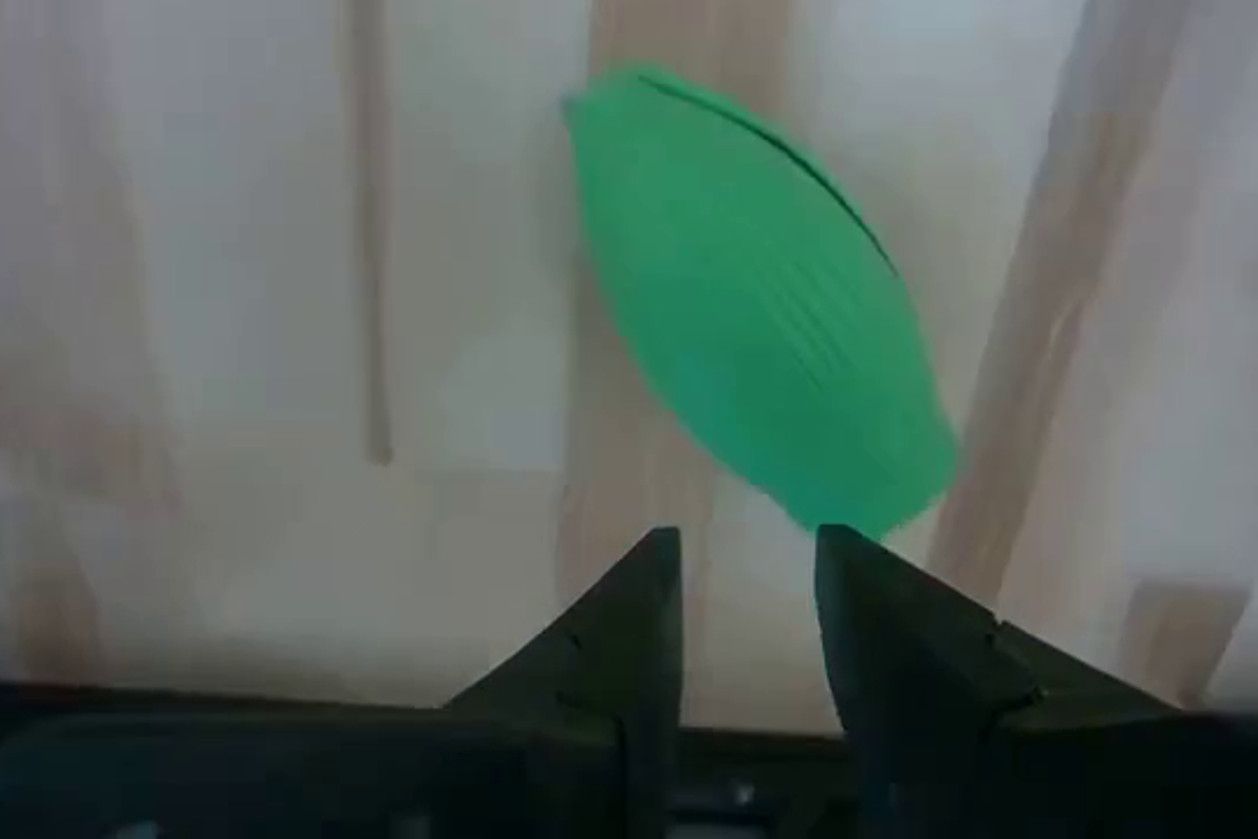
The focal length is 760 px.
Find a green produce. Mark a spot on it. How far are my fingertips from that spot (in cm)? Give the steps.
Where the fingertips would meet: at (751, 555), depth ~ 10.9 cm
Green produce: at (760, 304), depth ~ 11.8 cm
Forward = object depth - fingertip depth = 11.8 - 10.9 = 0.9 cm
Right of the fingertips ~ 0.2 cm
Down from the fingertips ~ -3.7 cm
Distance = sqrt(forward**2 + right**2 + down**2) = sqrt(0.9**2 + 0.2**2 + (-3.7)**2) = 3.8 cm
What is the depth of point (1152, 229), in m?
0.153
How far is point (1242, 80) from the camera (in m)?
0.143
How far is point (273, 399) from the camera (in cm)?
16.5
